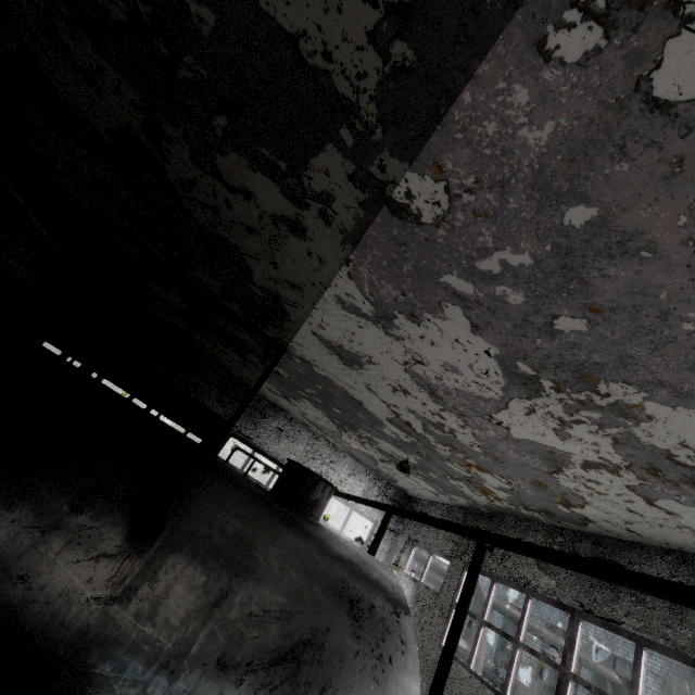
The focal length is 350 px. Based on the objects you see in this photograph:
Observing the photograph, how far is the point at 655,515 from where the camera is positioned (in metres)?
6.56

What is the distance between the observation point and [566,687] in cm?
746

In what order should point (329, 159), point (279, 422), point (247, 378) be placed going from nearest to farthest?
point (329, 159) < point (247, 378) < point (279, 422)

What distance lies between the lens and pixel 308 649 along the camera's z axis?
265cm

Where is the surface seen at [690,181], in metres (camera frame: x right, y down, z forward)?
(2.47, -1.19, 2.50)

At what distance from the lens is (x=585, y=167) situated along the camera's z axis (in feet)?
9.02

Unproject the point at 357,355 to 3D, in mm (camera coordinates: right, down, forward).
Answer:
(222, 175, 7473)

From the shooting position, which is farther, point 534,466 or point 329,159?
point 534,466

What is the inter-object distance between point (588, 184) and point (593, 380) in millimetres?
2782

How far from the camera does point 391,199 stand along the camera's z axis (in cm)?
389

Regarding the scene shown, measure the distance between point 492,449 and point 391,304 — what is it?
4.61 m

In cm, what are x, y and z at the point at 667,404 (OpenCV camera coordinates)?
(392, 70, 426)

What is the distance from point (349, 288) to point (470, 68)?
3366 millimetres

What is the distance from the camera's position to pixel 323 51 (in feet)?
9.93

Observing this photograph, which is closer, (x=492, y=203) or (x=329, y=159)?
(x=492, y=203)

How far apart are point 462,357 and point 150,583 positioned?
479cm

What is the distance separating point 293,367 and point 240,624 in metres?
7.90

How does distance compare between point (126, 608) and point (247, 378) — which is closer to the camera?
point (126, 608)

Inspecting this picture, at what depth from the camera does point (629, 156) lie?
2561 millimetres

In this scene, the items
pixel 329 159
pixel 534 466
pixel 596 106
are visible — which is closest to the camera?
pixel 596 106

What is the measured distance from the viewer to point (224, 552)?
2799 mm

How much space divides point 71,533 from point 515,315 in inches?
186

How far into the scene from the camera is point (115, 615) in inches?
86.7
